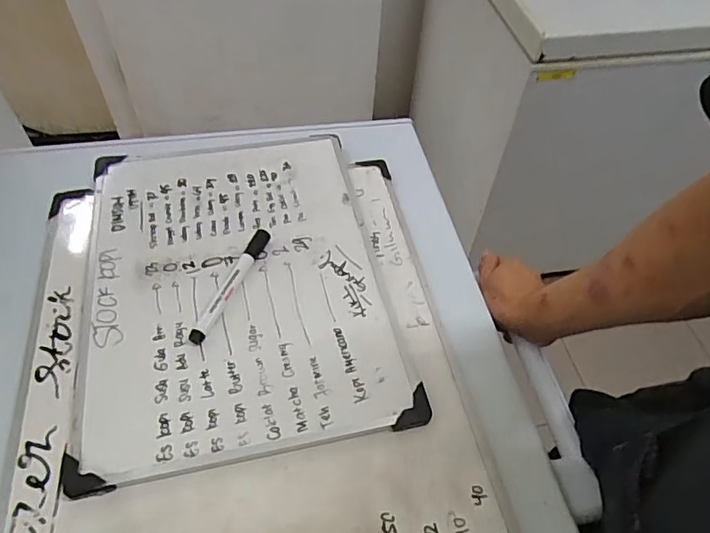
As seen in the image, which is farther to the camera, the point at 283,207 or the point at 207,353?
the point at 283,207

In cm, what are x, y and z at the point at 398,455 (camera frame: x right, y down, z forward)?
(3.8, 16.5, 46.5)

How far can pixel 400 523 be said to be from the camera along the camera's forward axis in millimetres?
433

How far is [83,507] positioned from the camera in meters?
0.423

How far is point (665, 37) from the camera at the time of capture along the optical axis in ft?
3.366

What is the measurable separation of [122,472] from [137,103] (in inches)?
59.85

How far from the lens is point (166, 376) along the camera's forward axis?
1.616 feet

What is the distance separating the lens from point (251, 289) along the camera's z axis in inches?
21.83

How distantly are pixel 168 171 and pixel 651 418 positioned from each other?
0.571m

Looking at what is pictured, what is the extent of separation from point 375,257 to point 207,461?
0.897 ft

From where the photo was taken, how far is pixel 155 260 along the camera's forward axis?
576 mm

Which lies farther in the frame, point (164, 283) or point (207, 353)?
point (164, 283)

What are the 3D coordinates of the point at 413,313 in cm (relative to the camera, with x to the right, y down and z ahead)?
(6.1, 4.9, 55.6)

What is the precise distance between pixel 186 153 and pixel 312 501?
460mm

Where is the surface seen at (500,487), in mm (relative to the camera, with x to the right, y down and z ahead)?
(124, 188, 453)

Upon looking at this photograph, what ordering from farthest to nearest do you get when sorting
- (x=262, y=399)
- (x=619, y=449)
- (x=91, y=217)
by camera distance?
1. (x=91, y=217)
2. (x=262, y=399)
3. (x=619, y=449)

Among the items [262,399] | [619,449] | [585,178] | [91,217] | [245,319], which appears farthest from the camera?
[585,178]

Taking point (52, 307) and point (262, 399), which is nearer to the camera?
point (262, 399)

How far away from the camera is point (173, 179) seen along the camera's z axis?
0.654 meters

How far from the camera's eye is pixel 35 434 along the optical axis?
0.463 meters

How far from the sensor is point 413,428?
1.564 ft

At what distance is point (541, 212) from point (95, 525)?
112.8 cm

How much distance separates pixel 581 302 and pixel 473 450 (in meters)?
0.163
